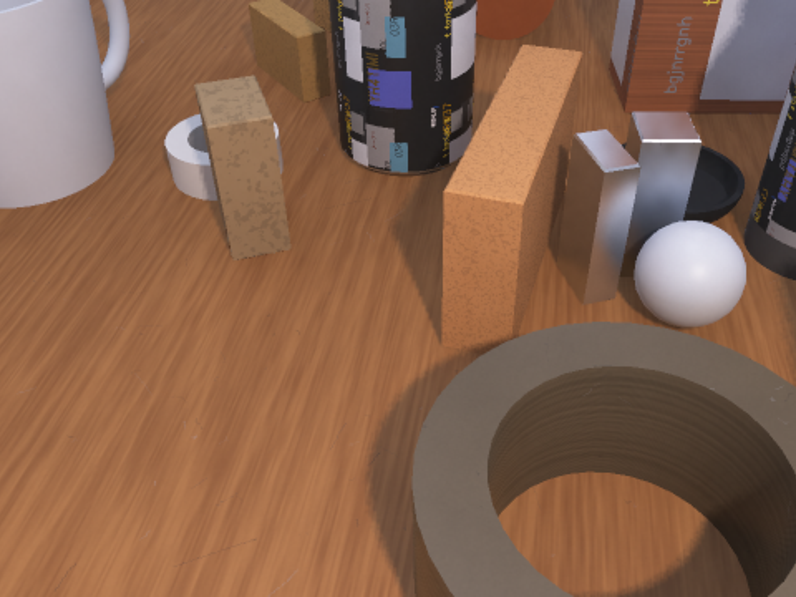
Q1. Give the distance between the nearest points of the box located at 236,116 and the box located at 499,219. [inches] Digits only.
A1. 3.1

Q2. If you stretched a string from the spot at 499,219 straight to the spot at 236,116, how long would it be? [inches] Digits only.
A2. 4.5

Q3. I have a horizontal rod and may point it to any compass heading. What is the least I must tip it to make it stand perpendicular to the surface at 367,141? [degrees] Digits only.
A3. 0

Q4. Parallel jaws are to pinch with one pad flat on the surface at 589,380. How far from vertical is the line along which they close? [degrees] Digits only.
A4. 90

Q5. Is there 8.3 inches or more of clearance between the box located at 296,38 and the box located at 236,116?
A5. no

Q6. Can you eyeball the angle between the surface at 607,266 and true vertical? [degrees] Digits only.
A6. 0

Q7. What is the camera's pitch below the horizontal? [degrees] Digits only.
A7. 41

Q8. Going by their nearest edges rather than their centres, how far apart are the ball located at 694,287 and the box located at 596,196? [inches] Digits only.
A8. 0.2

